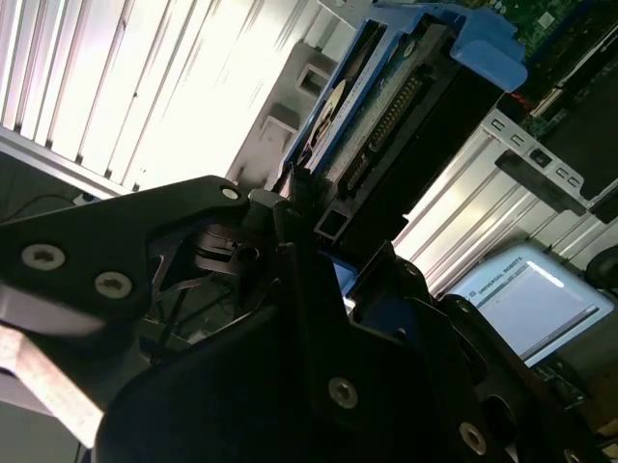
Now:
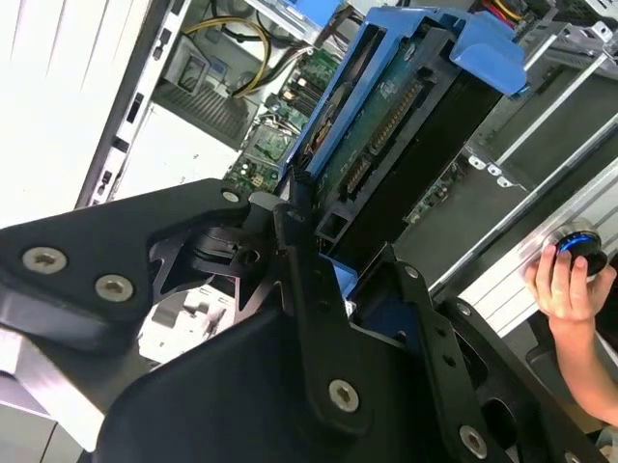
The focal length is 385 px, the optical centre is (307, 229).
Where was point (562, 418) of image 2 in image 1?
on the gripper
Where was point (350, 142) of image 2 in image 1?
moved
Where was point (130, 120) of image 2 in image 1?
out of view
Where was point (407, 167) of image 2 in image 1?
moved
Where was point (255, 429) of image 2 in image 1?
on the gripper
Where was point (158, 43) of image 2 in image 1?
out of view
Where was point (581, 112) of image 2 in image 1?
out of view
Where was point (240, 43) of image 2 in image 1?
out of view
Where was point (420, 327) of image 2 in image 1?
on the gripper
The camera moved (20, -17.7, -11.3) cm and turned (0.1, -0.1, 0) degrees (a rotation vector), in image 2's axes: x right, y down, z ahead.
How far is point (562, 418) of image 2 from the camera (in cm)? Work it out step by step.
In image 1: it moves with the camera, so can't triangulate
Depth ≈ 8.8 cm
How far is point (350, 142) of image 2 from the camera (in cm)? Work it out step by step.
In image 1: it moved, so can't triangulate
Depth ≈ 13.1 cm
